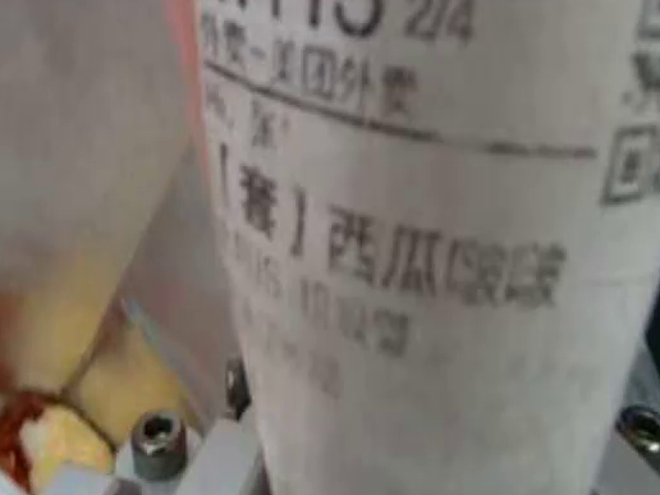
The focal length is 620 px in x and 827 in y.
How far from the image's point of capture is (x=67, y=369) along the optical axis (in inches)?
13.95

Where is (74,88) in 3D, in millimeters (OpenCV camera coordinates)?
(-94, -44, 223)

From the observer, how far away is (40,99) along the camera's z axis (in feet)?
0.722

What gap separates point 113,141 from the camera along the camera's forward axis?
0.246 meters

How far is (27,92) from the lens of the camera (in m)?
0.217

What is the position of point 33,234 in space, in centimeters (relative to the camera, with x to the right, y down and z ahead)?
(-13.0, -0.4, 26.4)

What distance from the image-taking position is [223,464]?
0.077 metres

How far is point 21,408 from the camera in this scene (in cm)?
34.8

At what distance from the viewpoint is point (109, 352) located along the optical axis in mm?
350

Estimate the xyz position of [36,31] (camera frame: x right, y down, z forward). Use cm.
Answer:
(-9.9, -5.4, 20.3)

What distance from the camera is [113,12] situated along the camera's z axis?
206 millimetres

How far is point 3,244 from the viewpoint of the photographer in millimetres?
261
